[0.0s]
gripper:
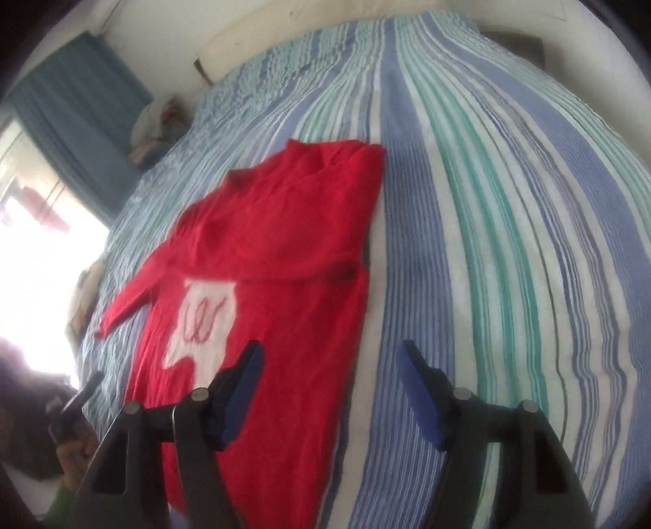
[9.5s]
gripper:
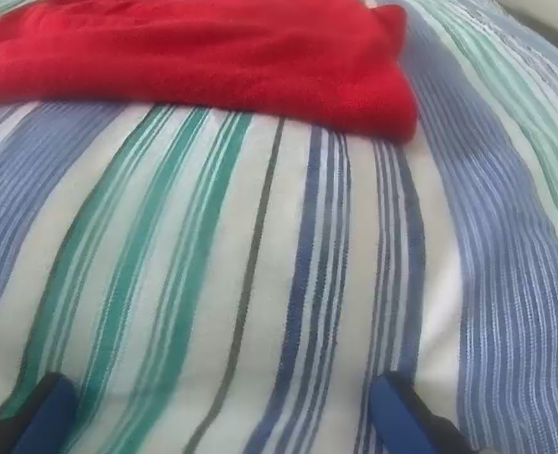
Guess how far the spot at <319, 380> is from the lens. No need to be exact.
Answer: Roughly 9 centimeters from the viewpoint.
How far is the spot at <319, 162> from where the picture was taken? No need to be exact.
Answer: The spot at <319, 162> sits about 15 centimeters away.
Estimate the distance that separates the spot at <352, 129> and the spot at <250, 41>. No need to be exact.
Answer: 8 centimeters or so.
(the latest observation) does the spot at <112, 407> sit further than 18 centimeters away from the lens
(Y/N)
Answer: N
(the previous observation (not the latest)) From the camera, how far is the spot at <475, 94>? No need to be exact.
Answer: That's 24 centimeters.
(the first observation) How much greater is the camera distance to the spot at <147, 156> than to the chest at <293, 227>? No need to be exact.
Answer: 123 centimeters behind.
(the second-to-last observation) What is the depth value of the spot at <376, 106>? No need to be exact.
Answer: Somewhere near 32 centimeters.
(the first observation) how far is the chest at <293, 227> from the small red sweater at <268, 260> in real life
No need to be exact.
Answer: Approximately 4 centimeters.
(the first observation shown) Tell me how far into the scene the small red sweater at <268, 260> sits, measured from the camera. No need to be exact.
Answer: Its depth is about 25 centimeters.
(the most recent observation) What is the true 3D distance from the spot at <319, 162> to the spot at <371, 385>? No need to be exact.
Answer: About 8 centimeters, straight-line.
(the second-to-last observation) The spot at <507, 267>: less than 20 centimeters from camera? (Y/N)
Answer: Y
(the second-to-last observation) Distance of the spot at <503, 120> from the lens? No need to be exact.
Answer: Close to 20 centimeters.
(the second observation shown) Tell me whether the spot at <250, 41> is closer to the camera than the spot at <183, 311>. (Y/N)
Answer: N
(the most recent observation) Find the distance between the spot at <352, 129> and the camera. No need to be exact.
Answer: Its depth is about 16 centimeters.
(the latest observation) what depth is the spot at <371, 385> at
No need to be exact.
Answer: It's about 9 centimeters away.
